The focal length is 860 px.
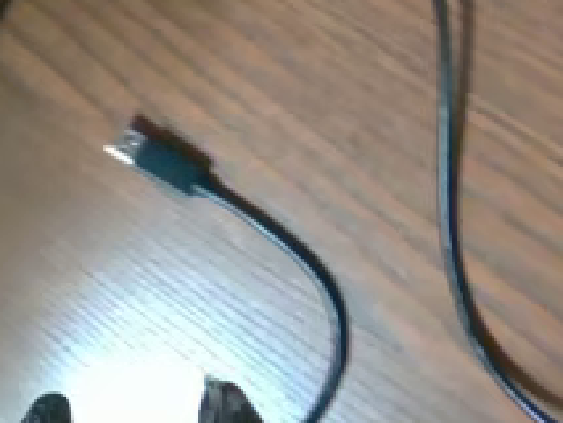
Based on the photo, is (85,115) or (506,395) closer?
(506,395)

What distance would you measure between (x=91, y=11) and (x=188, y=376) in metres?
0.157

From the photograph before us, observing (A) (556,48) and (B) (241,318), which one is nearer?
(A) (556,48)

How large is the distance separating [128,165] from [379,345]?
12.1 cm

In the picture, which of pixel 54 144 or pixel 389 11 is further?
pixel 54 144

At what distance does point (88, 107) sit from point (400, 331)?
0.153m

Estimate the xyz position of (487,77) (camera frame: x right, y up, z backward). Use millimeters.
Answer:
(71, 48, -321)

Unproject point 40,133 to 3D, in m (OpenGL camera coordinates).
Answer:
(-0.104, 0.034, -0.359)

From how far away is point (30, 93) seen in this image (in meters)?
0.360

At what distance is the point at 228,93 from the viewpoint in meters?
0.341

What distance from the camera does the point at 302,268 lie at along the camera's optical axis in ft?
1.107

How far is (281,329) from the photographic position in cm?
34.0

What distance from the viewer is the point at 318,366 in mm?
338

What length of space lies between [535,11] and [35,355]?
0.784 feet

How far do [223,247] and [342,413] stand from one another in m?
0.077

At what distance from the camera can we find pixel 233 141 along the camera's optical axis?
341 mm

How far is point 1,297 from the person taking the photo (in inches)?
14.41

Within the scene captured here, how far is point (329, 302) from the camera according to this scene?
334mm

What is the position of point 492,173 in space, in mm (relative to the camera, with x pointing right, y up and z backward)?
(73, 14, -322)

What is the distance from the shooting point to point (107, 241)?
1.162ft

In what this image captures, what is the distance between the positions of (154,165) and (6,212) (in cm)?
7.4
